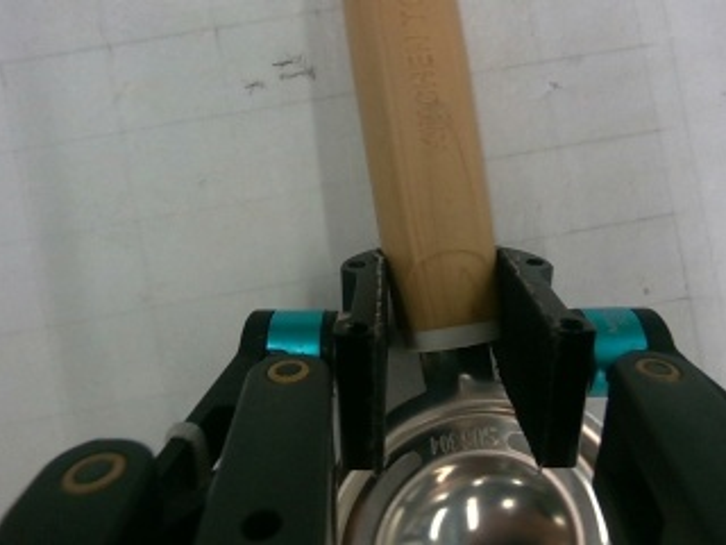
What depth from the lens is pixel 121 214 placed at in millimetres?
110

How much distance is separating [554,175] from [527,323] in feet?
0.162

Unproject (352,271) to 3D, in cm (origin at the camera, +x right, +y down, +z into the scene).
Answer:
(-0.2, 0.0, 8.4)

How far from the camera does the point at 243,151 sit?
10.9cm

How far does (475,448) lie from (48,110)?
11.3 centimetres

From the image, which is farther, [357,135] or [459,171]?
[357,135]

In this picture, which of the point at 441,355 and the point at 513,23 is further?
the point at 513,23

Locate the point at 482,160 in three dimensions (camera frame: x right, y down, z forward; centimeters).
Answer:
(2.0, -1.9, 8.3)

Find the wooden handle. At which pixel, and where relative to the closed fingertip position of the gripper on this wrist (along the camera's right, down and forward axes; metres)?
[432,171], offset (-0.003, -0.023, -0.031)

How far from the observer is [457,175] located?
0.081 metres

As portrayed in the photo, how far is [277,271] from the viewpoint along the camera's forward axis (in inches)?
4.28

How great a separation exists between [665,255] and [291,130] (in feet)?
0.288

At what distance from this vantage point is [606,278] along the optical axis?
4.20 inches

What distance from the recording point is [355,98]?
10.9 centimetres

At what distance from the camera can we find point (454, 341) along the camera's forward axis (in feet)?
0.261

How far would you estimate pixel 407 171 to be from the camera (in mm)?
81

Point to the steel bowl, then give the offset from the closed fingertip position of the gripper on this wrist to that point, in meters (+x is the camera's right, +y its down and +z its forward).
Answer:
[477, 500], offset (0.005, 0.034, -0.027)

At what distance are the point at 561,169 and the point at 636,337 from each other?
0.167ft
